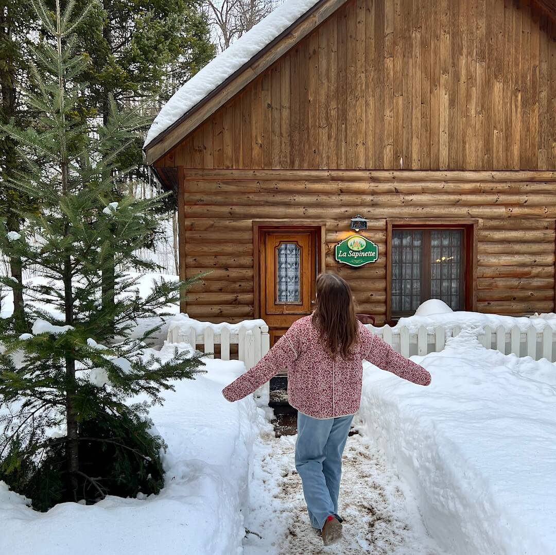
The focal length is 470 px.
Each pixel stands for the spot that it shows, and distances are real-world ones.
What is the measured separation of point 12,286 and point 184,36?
44.6ft

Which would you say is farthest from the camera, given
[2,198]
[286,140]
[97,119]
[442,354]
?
[97,119]

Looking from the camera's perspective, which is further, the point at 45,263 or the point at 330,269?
the point at 330,269

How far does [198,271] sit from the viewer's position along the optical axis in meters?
8.43

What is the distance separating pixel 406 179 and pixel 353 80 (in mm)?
2049

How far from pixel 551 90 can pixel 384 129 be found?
3.37 m

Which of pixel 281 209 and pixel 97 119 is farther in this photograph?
pixel 97 119

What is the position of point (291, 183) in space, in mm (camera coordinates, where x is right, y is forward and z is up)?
(246, 8469, 1704)

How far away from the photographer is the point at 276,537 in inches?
128

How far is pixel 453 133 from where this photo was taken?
8773mm

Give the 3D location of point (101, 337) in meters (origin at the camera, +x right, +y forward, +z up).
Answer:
(-1.00, 2.66, -0.34)

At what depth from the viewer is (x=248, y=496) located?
3.70 metres

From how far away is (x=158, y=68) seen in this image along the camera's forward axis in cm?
1308

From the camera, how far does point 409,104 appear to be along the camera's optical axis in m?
8.70

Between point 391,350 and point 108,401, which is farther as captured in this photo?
point 391,350

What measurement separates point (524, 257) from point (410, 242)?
7.16 feet

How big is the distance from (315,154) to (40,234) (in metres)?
6.55

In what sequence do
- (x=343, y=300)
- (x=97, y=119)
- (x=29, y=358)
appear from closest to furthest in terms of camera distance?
(x=29, y=358)
(x=343, y=300)
(x=97, y=119)

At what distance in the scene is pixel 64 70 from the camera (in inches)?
113

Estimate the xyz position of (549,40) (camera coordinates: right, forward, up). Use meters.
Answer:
(5.17, 8.93, 4.51)

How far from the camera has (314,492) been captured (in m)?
3.11

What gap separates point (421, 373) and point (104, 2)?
1439 centimetres

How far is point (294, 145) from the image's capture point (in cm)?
847
